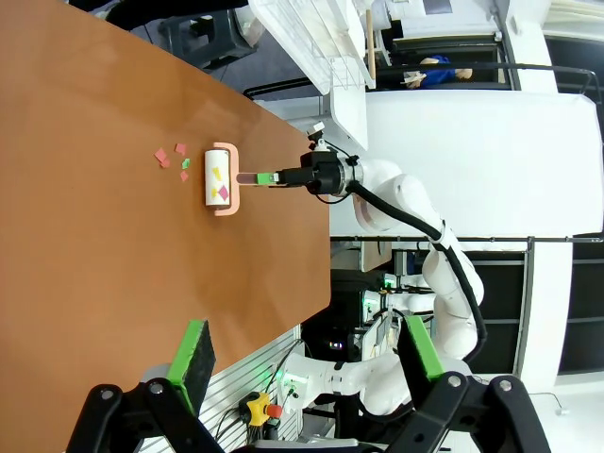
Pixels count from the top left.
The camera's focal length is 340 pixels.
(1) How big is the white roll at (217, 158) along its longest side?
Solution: Approximately 10 cm
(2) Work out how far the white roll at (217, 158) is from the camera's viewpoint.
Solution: Approximately 59 cm
